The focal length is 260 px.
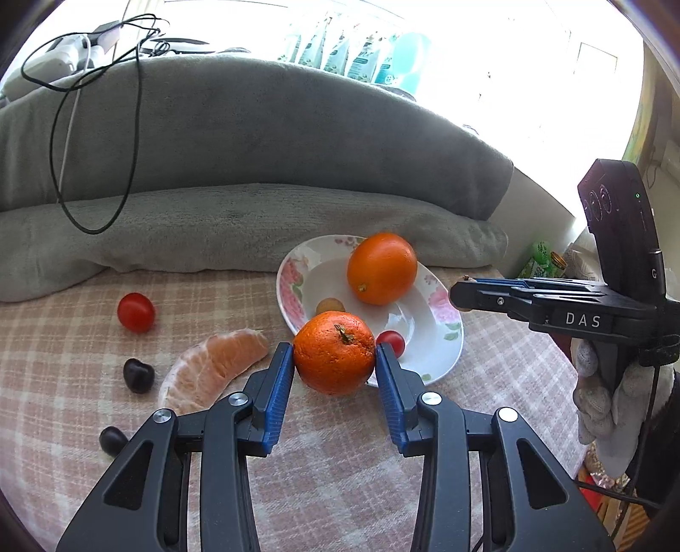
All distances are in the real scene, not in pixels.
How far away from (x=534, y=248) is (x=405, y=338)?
62.9 cm

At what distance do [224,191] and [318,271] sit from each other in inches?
4.63

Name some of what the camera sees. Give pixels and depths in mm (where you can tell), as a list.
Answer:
- mandarin (335,351): 109 mm
- black cable (133,134)
- cherry tomato (390,342)
- grey fleece blanket (255,221): 221 mm
- plate (442,340): 223 mm
- red tomato (136,312): 154 mm

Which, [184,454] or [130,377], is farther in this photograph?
[130,377]

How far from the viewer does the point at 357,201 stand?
27.4 centimetres

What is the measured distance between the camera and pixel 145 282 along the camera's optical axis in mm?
200

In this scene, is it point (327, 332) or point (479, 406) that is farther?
point (479, 406)

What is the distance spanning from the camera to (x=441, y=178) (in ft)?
1.029

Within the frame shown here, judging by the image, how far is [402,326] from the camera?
24.6cm

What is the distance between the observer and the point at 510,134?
1.165 metres

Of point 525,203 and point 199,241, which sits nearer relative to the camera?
point 199,241

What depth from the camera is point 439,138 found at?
0.268 metres

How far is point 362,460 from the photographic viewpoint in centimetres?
14.8

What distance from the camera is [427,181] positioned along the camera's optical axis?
311 mm

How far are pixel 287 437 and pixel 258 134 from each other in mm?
247

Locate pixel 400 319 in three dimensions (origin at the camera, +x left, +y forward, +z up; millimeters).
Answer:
(-65, 251, -37)

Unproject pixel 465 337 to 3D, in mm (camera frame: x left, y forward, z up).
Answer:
(-149, 269, -63)

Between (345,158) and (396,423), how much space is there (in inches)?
9.92
